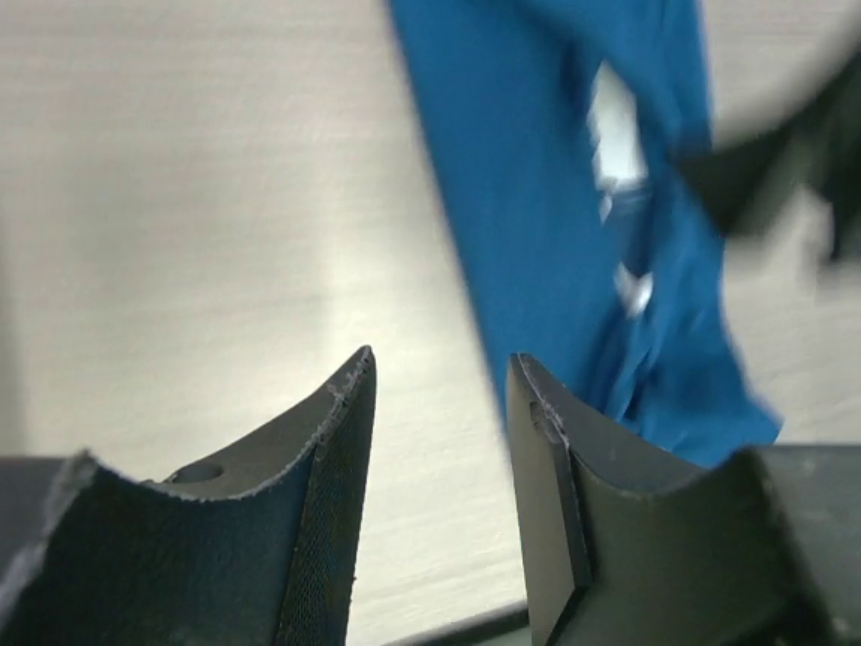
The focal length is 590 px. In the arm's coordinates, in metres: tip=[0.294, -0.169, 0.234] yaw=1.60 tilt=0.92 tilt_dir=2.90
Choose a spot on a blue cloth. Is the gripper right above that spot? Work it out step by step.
Blue cloth: at (511, 15)
Going straight down, the gripper lands at: (326, 319)
Offset right in the image ≈ 0.118 m
Offset up in the image ≈ 0.198 m
Image right, in the arm's axes = (cos(yaw), sin(yaw)) = (cos(1.60), sin(1.60)) = (-0.029, 1.000)
Image up, in the arm's axes = (-sin(yaw), cos(yaw)) = (-1.000, -0.029)
Move = offset right × image right + offset up × image up = 0.118 × (-0.029, 1.000) + 0.198 × (-1.000, -0.029) = (-0.201, 0.112) m
Target = tip + move = (0.294, -0.169) + (-0.201, 0.112) = (0.093, -0.057) m
Distance to move = √((-0.201)² + 0.112²) = 0.230 m
Lined up (within 0.02 m)? 0.230 ≥ 0.02, so no
